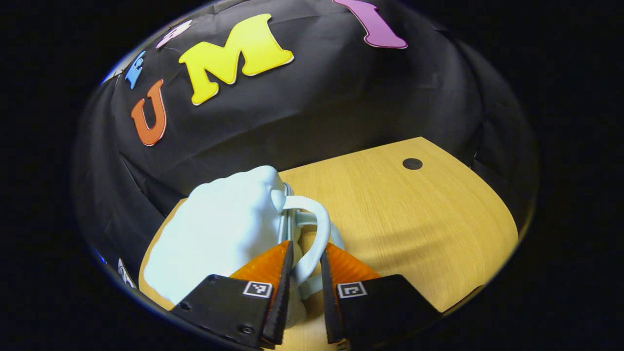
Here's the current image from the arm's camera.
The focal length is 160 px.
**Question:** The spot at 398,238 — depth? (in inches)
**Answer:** About 8 inches

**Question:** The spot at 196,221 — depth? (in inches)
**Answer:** About 6 inches

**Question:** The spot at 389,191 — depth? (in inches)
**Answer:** About 11 inches

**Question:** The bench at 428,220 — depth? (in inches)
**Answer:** About 8 inches

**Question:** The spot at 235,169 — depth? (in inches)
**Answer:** About 19 inches

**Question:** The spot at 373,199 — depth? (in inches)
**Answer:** About 11 inches

